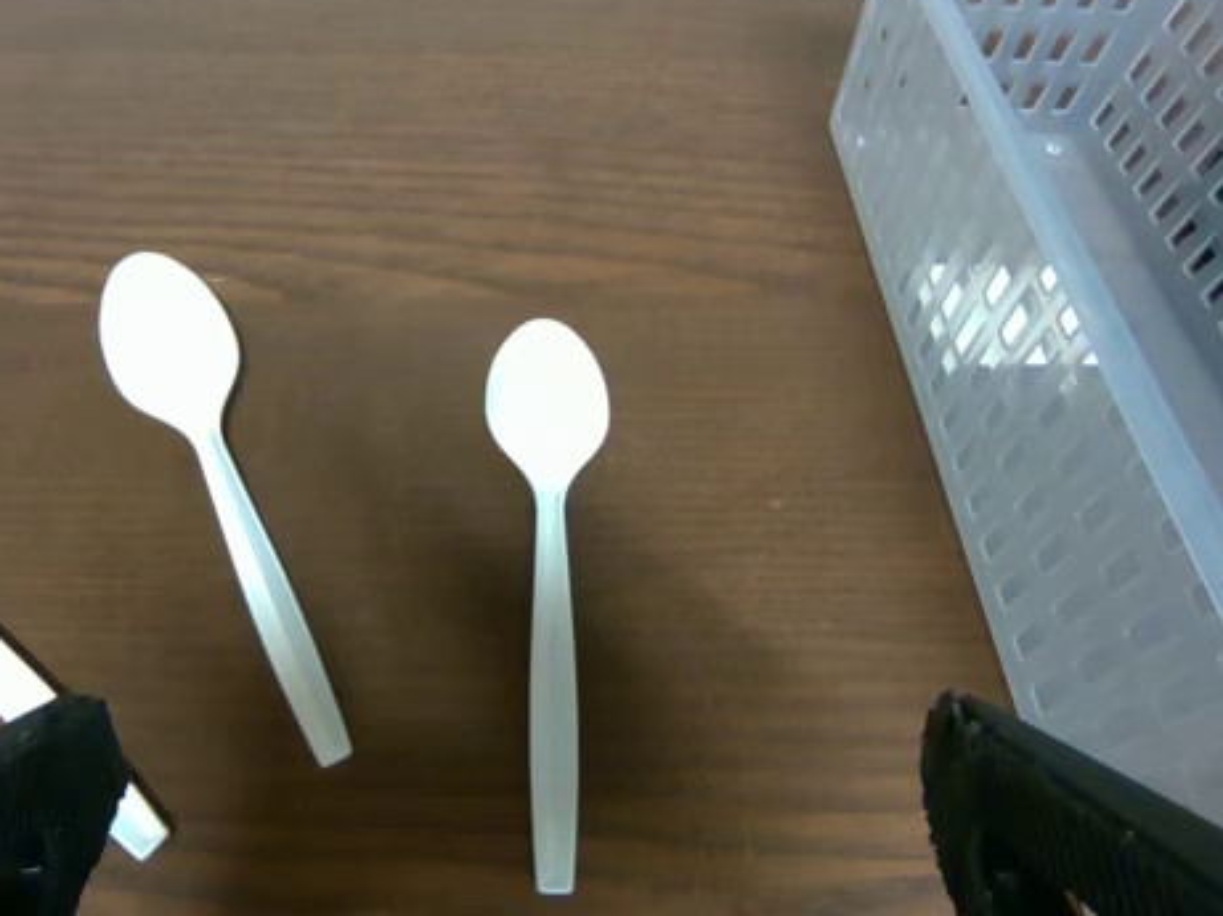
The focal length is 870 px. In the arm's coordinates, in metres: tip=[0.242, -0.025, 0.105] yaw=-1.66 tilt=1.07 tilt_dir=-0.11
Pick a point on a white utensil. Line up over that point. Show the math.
White utensil: pixel (547, 399)
Going straight down, the gripper lands at: (478, 892)
Gap right in the image ≈ 0.017 m
Gap up in the image ≈ 0.134 m
Image right, in the arm's axes = (cos(yaw), sin(yaw)) = (cos(-1.66), sin(-1.66)) = (-0.089, -0.996)
Image up, in the arm's axes = (-sin(yaw), cos(yaw)) = (0.996, -0.089)
Move = gap right × image right + gap up × image up = 0.017 × (-0.089, -0.996) + 0.134 × (0.996, -0.089) = (0.132, -0.029) m
New position = tip + move = (0.242, -0.025) + (0.132, -0.029) = (0.374, -0.054) m
Length of the move = √(0.132² + (-0.029)²) = 0.135 m
Already lined up (within 0.02 m)? 0.135 ≥ 0.02, so no
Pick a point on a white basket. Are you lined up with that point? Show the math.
White basket: pixel (1096, 104)
Going straight down, the gripper lands at: (478, 892)
Gap right in the image ≈ 0.235 m
Gap up in the image ≈ 0.277 m
Image right, in the arm's axes = (cos(yaw), sin(yaw)) = (cos(-1.66), sin(-1.66)) = (-0.089, -0.996)
Image up, in the arm's axes = (-sin(yaw), cos(yaw)) = (0.996, -0.089)
Move = gap right × image right + gap up × image up = 0.235 × (-0.089, -0.996) + 0.277 × (0.996, -0.089) = (0.255, -0.259) m
New position = tip + move = (0.242, -0.025) + (0.255, -0.259) = (0.497, -0.284) m
Length of the move = √(0.255² + (-0.259)²) = 0.363 m
Lined up (within 0.02 m)? 0.363 ≥ 0.02, so no
